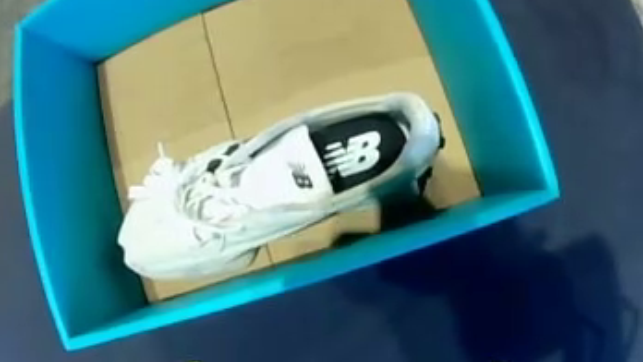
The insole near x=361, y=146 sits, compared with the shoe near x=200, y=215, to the right in the photo.
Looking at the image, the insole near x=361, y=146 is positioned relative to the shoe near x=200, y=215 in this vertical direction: up.
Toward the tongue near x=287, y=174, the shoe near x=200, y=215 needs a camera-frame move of 7 cm right, 3 cm up and 1 cm back.
